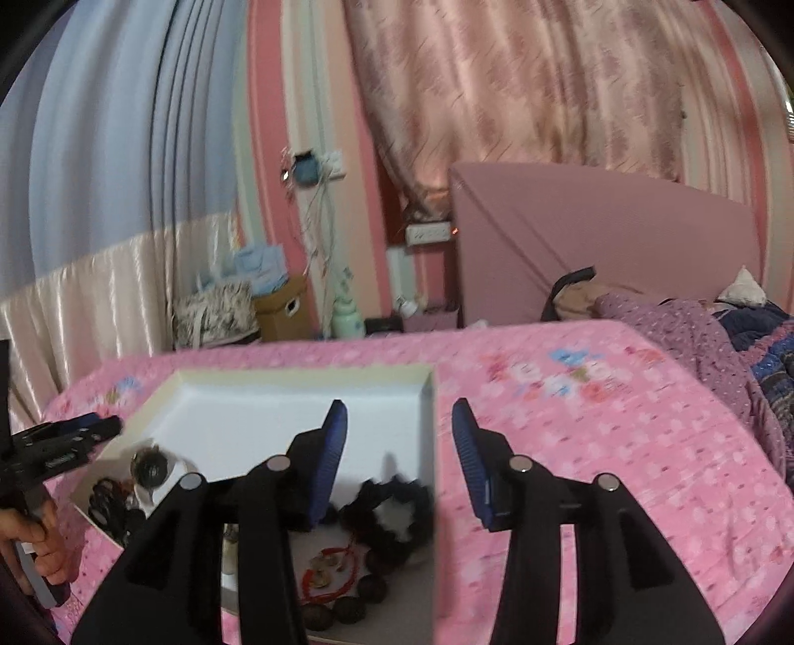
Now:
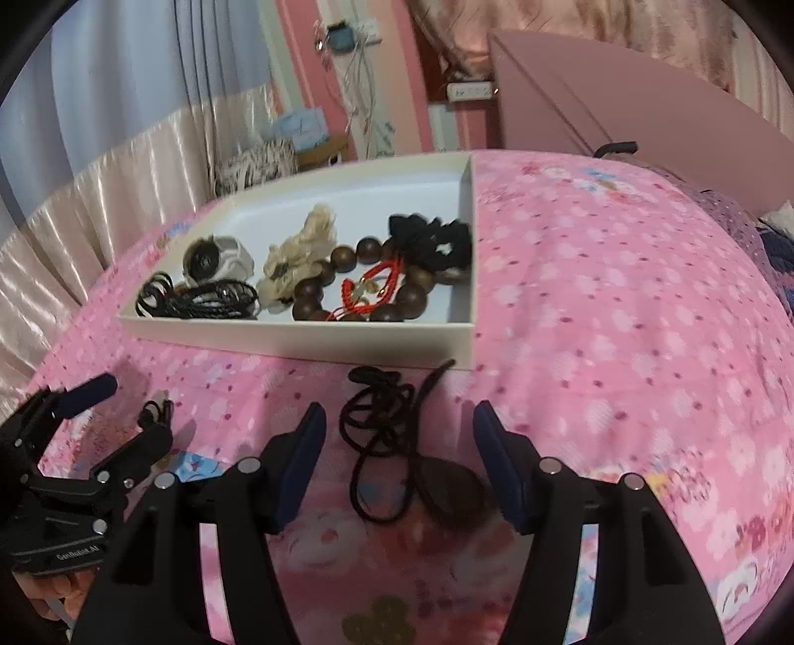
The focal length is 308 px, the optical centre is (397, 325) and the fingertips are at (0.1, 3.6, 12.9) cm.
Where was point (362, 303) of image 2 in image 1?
[323, 589]
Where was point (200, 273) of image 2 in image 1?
[148, 482]
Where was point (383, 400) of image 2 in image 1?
out of view
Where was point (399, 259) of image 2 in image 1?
[357, 541]
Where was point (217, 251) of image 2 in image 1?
[165, 462]
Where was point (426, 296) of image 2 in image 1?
[386, 585]
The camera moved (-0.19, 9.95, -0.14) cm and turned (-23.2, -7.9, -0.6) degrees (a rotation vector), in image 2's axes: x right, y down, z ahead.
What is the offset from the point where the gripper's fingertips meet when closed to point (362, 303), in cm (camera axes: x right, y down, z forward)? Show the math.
In image 1: (323, 589)
Lens distortion: too large to triangulate
Estimated depth ≈ 18.0 cm
Right of the camera = (x − centre x) × depth ÷ focal length = (362 − 397) × 18.0 ÷ 308 = -2.0 cm
Down from the camera = (y − centre y) × depth ÷ focal length = (303 − 325) × 18.0 ÷ 308 = -1.3 cm
From the fingertips = (right, down, depth) − fingertips = (-2.0, -1.3, 18.0) − (0.1, 3.6, 12.9) = (-2.1, -4.9, 5.1) cm
Would the fingertips close on that exact spot? no
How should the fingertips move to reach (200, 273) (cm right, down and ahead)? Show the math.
In image 1: (148, 482)
Lens distortion: too large to triangulate
Estimated depth ≈ 24.7 cm
Right of the camera ≈ -18.9 cm
Down from the camera ≈ -5.0 cm
From the fingertips = (right, down, depth) − fingertips = (-18.9, -5.0, 24.7) − (0.1, 3.6, 12.9) = (-19.0, -8.6, 11.8) cm
Would the fingertips close on that exact spot? no
